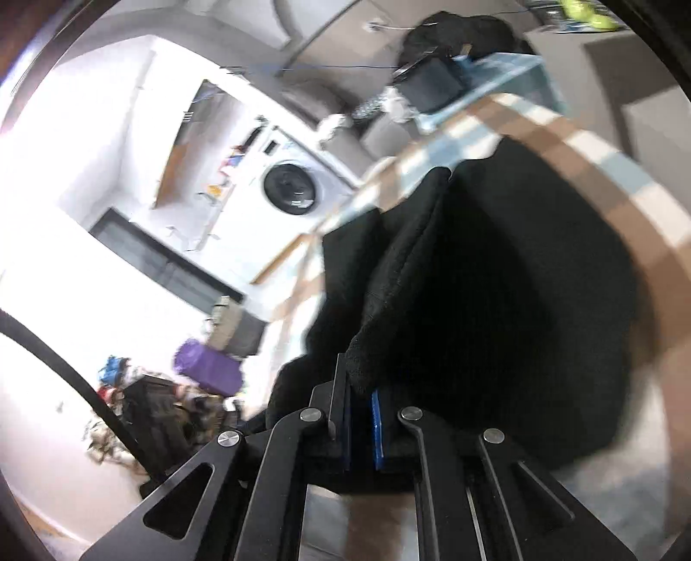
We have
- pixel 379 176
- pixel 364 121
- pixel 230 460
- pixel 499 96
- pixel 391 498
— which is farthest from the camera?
pixel 364 121

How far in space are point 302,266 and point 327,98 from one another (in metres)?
1.90

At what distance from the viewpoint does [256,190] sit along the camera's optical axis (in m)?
2.22

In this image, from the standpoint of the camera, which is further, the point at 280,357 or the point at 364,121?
the point at 364,121

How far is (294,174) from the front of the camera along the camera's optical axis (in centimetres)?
201.1

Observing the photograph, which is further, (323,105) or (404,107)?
(323,105)

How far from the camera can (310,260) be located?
64.7 cm

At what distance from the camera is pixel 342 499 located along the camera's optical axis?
0.21 metres

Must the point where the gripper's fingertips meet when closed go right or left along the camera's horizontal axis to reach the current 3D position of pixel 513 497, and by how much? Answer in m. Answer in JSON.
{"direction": "right", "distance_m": 0.037}

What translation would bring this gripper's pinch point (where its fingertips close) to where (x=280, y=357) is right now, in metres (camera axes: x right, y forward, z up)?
(-0.156, 0.370, -0.083)

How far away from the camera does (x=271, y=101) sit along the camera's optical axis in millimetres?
1529

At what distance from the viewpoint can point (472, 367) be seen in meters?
0.17

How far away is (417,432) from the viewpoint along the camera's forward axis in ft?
0.23

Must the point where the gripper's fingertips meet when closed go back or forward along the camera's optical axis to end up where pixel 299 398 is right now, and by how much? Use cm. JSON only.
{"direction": "forward", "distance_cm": 3.1}

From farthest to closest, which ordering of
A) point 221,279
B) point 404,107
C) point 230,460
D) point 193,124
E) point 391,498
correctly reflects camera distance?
point 221,279, point 193,124, point 404,107, point 391,498, point 230,460

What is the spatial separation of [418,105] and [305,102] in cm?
125.3

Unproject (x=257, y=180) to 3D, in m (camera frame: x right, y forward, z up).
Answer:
(-0.921, 2.120, 1.072)

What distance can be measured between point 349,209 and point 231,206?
2378 mm

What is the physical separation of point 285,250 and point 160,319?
5.151 feet

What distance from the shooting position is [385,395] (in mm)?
91

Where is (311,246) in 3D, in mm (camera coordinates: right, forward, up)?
(-127, 706, 140)

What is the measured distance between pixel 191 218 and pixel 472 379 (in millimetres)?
3927

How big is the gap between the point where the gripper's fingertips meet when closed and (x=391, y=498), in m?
0.15

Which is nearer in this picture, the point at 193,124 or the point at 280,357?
the point at 280,357

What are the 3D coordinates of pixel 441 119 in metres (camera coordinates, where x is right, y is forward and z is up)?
(0.310, 0.781, 0.662)

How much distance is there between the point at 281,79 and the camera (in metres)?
1.79

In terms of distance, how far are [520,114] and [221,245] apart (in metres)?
3.35
